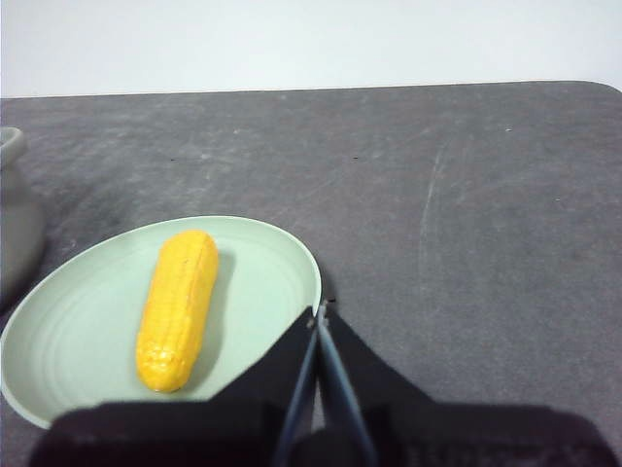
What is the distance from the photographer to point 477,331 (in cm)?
27.9

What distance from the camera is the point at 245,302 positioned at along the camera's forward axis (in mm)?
309

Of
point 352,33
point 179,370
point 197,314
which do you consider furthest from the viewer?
point 352,33

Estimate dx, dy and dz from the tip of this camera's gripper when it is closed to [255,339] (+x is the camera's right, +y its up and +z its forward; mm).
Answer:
(-41, -42, 146)

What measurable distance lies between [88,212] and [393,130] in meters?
0.37

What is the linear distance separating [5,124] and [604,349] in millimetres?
831

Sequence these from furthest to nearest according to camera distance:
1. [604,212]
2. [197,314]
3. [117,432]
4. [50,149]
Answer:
[50,149] > [604,212] > [197,314] > [117,432]

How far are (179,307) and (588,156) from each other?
447 millimetres

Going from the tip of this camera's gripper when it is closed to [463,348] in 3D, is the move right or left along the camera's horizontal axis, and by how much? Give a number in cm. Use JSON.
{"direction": "right", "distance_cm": 8.8}

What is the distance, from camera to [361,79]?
0.74 metres

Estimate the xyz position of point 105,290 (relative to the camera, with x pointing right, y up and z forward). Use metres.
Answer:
(-0.159, -0.043, 0.328)

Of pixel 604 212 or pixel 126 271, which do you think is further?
pixel 604 212

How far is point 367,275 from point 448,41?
20.44 inches

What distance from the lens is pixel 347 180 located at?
463mm

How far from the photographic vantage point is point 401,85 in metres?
0.74

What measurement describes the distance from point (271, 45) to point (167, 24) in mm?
174

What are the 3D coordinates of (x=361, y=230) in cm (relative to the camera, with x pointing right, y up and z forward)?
(3.7, 0.2, 38.3)

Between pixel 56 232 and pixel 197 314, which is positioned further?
pixel 56 232

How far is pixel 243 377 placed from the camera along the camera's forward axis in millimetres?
87

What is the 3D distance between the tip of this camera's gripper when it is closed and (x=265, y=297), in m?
0.18

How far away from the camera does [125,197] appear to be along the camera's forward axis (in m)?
0.46

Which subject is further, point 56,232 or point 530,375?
point 56,232

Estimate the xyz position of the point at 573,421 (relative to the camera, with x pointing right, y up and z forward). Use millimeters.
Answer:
(33, -24, 57)

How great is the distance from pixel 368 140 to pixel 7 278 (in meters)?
0.40

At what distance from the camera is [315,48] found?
72.0 cm

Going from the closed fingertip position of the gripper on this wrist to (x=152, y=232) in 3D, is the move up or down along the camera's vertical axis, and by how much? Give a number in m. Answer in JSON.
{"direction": "up", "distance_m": 0.026}

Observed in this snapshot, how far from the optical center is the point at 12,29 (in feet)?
2.47
